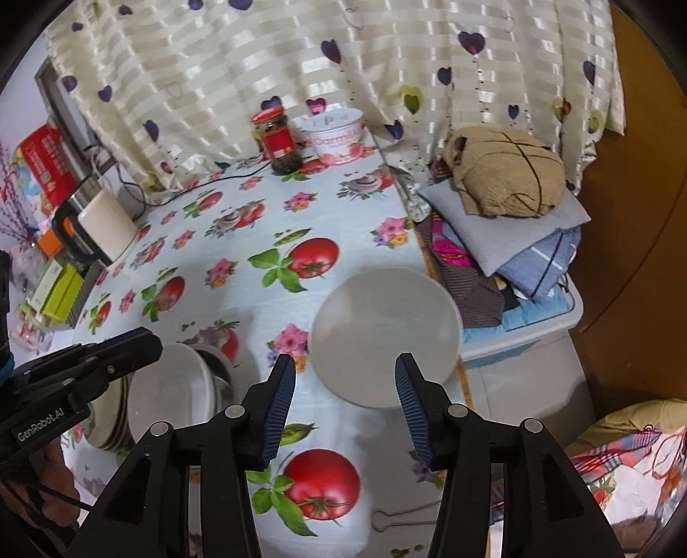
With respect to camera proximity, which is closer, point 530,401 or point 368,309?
point 368,309

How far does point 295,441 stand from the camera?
0.205 metres

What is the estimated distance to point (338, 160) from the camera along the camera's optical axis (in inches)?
17.58

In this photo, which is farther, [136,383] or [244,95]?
[244,95]

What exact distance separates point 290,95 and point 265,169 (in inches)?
7.09

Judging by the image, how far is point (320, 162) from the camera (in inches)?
18.94

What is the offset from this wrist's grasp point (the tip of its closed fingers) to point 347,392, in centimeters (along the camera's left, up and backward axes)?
(-0.2, -2.9, -3.6)

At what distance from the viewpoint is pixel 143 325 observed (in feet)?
1.102

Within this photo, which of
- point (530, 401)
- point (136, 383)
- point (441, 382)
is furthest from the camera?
point (530, 401)

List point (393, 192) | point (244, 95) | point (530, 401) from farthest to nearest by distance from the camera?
point (530, 401) > point (244, 95) > point (393, 192)

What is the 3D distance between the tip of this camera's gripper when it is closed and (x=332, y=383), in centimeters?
4.9

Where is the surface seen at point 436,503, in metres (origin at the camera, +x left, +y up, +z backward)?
(-0.074, -0.166, -0.149)

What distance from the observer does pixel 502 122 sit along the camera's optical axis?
50.7cm

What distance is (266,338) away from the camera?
0.273 metres

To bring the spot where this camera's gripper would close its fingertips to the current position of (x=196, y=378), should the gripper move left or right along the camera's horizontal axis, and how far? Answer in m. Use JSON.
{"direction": "left", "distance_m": 0.120}

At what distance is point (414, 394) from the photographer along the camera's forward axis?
0.086m

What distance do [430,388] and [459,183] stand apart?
53.9cm

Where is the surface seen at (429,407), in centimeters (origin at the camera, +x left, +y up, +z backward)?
(-2.8, -3.8, -7.8)

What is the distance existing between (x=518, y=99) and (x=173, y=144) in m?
0.883

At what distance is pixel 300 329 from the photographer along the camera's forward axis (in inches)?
10.63

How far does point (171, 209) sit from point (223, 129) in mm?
245

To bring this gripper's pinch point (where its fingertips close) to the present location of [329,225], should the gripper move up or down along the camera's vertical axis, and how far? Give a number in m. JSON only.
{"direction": "up", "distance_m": 0.128}

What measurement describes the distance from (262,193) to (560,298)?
0.724m

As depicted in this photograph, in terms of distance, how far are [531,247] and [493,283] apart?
12.5 centimetres

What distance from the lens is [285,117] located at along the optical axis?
1.300 ft

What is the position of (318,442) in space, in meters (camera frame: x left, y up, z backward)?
(0.021, -0.129, -0.201)

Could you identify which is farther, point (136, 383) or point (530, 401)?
point (530, 401)
